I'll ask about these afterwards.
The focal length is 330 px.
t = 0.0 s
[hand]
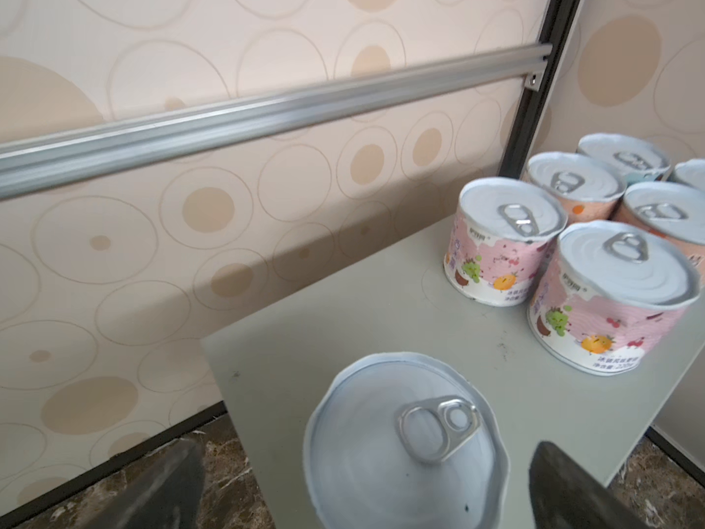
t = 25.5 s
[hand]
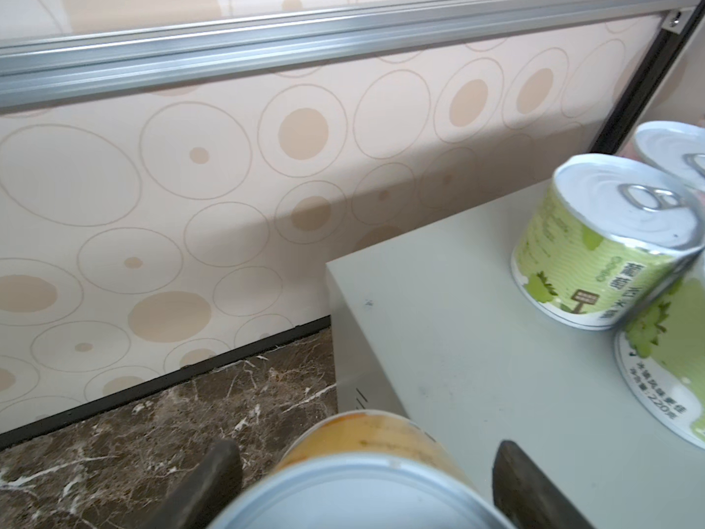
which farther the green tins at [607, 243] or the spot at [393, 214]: The spot at [393, 214].
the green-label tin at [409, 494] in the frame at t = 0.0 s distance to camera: 11.0 centimetres.
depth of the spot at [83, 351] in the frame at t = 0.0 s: 42.3 centimetres.
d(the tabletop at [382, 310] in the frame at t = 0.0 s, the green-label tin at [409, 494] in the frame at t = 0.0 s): 14.2 centimetres.
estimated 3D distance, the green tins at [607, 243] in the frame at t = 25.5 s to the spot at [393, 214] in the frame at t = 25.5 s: 38.6 centimetres.
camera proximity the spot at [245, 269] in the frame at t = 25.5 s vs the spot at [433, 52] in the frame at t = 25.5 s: The spot at [433, 52] in the frame at t = 25.5 s.
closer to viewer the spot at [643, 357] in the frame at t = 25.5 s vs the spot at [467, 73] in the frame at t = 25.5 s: The spot at [643, 357] in the frame at t = 25.5 s.
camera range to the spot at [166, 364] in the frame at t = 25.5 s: 54.8 centimetres.
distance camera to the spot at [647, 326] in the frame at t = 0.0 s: 17.9 centimetres.
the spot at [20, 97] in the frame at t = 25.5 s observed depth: 24.3 centimetres.
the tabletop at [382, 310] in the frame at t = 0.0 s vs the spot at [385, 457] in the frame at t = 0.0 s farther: The tabletop at [382, 310] in the frame at t = 0.0 s.
